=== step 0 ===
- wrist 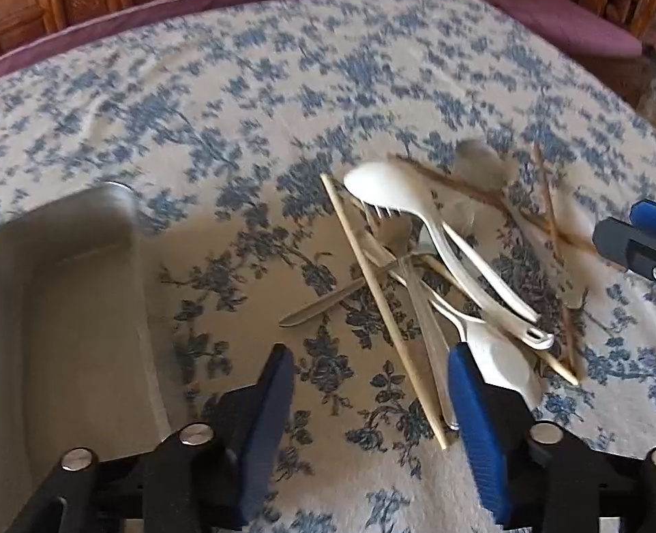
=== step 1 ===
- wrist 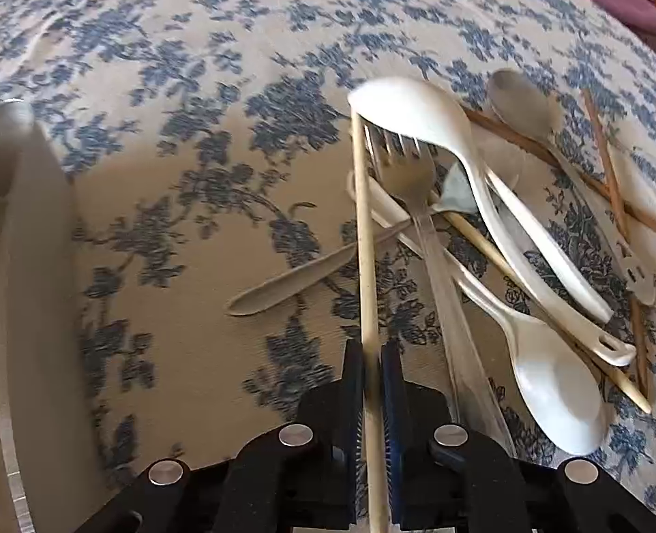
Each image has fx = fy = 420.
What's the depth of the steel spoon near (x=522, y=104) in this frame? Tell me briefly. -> That's 217 mm.
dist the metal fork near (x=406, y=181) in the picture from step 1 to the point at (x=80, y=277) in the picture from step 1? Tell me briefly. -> Somewhere around 151 mm.
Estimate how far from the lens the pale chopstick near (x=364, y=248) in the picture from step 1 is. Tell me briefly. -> The camera is 148 mm from the pale chopstick near (x=364, y=248) in the picture from step 1.
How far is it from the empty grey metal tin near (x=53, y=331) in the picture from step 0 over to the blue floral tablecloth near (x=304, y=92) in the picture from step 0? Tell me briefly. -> roughly 311 mm
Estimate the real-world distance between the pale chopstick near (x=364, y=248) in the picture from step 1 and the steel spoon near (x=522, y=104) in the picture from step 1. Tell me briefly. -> It's about 152 mm.
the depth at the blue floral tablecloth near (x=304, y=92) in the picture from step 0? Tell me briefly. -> Around 392 mm.
